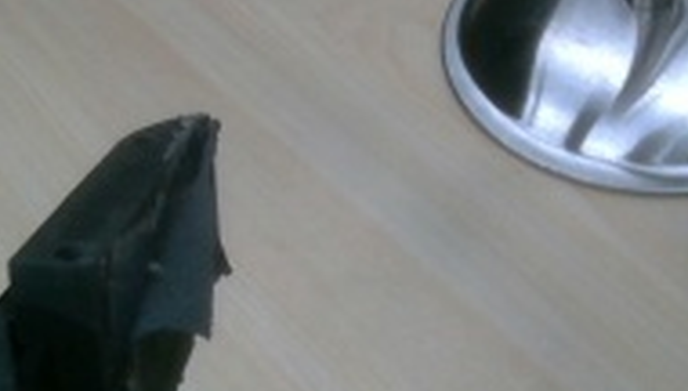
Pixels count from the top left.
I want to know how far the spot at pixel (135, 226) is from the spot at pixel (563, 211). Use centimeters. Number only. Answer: 18.9
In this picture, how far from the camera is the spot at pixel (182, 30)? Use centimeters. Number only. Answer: 32.4
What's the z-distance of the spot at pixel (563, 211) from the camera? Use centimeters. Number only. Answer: 24.2
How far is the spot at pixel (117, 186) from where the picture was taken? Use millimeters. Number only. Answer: 81
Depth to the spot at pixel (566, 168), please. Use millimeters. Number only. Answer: 248
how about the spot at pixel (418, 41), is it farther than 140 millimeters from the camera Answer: Yes.
